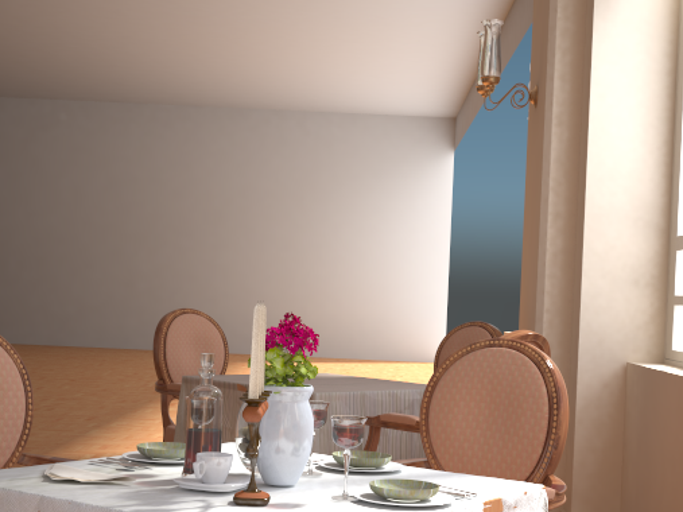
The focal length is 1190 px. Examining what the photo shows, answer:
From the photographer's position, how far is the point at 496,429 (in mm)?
2846

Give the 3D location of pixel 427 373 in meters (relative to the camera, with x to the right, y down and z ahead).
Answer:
(1.19, 1.62, 16.38)

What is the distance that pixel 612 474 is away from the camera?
15.8 ft

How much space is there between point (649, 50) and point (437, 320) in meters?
14.7

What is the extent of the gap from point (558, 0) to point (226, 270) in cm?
1475

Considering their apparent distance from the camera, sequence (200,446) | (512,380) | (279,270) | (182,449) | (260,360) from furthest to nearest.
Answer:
1. (279,270)
2. (512,380)
3. (182,449)
4. (200,446)
5. (260,360)

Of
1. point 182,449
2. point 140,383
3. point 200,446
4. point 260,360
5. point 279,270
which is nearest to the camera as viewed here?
point 260,360

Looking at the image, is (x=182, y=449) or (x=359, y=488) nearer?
(x=359, y=488)

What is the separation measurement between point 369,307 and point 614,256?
14634mm

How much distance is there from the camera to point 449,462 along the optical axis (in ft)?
9.53

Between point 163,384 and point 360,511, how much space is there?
3.31 metres

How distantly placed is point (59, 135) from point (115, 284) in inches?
102

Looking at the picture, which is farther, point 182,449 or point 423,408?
point 423,408

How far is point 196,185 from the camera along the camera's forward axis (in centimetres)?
1957

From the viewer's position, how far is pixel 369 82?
54.8 feet

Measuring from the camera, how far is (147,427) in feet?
28.4

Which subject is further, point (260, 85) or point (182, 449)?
point (260, 85)

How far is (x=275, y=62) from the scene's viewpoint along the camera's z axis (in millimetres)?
15606

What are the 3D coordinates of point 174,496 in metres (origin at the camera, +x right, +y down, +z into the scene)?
(-0.27, 0.39, 1.94)

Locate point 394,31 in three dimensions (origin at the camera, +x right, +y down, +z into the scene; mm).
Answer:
(591, -2508, 13459)

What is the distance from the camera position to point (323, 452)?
163 inches

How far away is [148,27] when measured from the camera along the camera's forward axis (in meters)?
13.9

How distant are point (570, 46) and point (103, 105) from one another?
1544 centimetres
